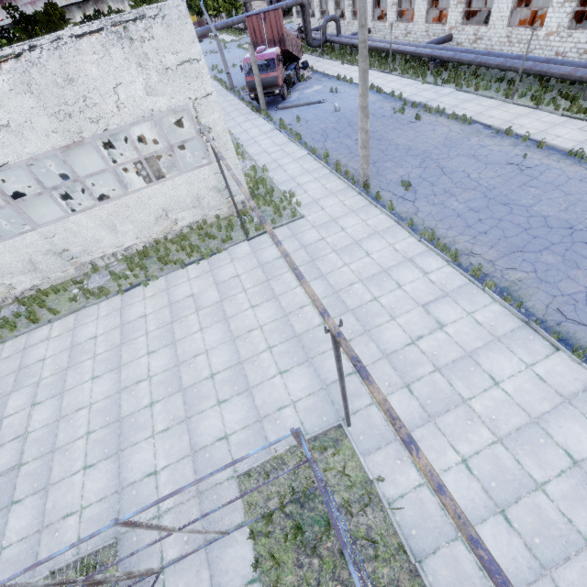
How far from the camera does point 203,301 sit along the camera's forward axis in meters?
11.6

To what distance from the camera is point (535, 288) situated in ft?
30.1

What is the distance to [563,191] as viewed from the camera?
466 inches

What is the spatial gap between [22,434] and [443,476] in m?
12.2

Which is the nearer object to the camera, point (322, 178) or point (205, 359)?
point (205, 359)

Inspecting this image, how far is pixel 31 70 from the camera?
9602mm

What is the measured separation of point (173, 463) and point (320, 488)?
6017 millimetres

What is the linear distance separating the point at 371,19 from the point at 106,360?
146ft

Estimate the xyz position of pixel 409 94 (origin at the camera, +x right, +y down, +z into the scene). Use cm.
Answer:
(858, -1468, 2170)

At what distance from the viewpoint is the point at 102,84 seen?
412 inches

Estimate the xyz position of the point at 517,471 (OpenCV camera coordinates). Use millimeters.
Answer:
(4850, 3858, 6348)

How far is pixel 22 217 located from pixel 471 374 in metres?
17.4

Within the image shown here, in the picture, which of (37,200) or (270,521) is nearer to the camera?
(270,521)

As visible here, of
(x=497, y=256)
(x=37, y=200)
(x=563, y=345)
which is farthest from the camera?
(x=37, y=200)

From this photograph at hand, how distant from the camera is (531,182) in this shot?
495 inches

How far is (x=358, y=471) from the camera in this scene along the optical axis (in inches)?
272

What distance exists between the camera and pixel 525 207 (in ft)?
38.2

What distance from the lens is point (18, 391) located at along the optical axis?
10.4 metres

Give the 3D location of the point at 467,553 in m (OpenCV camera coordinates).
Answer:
(3.37, 5.04, 5.69)

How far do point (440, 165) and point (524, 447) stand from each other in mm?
13022

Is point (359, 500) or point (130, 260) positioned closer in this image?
point (359, 500)

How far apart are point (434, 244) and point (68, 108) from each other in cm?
1432

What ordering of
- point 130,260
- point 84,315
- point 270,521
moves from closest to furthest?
point 270,521, point 84,315, point 130,260
